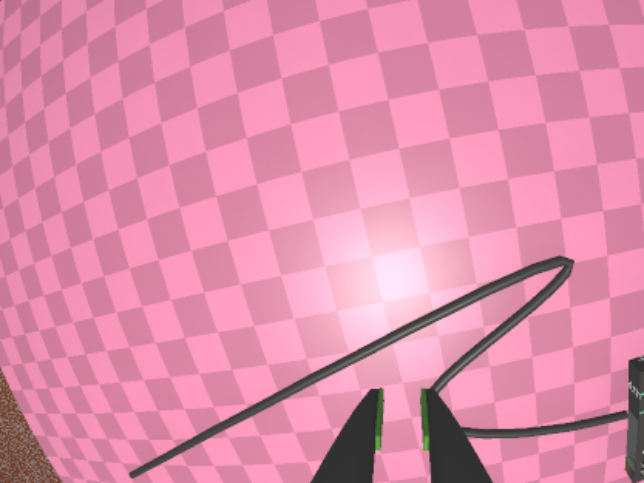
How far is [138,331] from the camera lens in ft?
0.95

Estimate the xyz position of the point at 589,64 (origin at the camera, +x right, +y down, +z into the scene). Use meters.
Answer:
(0.151, -0.110, 0.188)

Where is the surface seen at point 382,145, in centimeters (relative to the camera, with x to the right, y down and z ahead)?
(3.3, -5.5, 22.6)

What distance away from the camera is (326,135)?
9.10 inches

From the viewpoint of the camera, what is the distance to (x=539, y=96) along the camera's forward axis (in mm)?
200

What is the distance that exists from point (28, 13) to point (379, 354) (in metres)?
0.41

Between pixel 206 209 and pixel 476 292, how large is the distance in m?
0.17

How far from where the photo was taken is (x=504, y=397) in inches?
9.37

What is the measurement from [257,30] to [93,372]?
300 millimetres

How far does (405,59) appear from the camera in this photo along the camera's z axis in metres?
0.21

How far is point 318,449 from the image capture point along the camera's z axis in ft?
0.90

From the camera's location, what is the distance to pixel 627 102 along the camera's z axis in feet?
0.61

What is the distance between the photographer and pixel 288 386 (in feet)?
0.87

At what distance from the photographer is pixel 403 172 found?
0.23 metres

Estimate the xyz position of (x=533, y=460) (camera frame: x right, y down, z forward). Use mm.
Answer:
(152, 165, 242)
